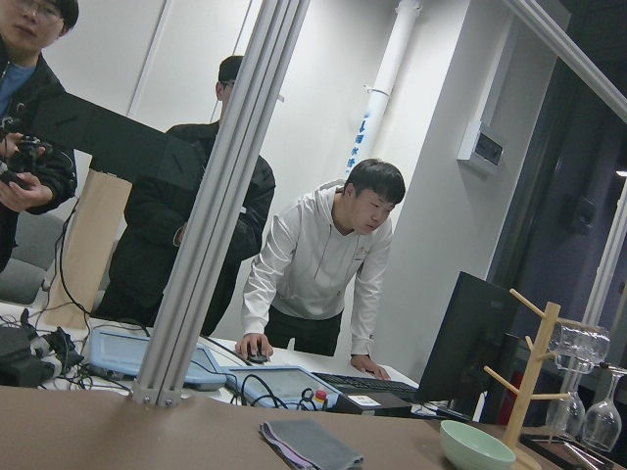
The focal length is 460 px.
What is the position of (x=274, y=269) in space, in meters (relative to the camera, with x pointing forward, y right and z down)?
(1.632, -0.140, 0.115)

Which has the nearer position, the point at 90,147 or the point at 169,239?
the point at 90,147

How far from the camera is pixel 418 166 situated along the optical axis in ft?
8.43

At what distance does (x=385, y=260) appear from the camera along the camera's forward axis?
1.76 m

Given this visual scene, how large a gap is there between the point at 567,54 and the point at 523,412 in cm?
85.3

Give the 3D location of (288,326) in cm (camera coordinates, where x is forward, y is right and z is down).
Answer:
(178.7, -10.0, 34.9)

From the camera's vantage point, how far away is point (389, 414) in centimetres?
114.7

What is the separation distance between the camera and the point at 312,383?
48.98 inches

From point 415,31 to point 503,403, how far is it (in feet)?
7.55

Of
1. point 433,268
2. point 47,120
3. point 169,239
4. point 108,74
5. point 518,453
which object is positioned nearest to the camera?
point 518,453

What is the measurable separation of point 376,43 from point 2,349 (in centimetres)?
290.4

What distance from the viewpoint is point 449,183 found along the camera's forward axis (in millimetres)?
2735

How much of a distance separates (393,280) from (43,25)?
199.8cm

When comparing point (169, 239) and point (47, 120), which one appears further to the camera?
point (169, 239)

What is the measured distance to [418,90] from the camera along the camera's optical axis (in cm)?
265.7

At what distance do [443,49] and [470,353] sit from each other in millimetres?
2003

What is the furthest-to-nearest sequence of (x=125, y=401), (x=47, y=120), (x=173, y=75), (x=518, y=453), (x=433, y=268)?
(x=433, y=268)
(x=173, y=75)
(x=47, y=120)
(x=518, y=453)
(x=125, y=401)

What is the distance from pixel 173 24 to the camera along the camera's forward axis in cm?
237.1

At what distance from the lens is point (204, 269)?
666 millimetres

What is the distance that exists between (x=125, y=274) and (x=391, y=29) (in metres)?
2.49

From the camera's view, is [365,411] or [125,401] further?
[365,411]

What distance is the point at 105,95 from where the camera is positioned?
226.6cm

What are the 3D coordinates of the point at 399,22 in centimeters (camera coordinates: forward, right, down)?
(276.4, 51.7, -131.0)
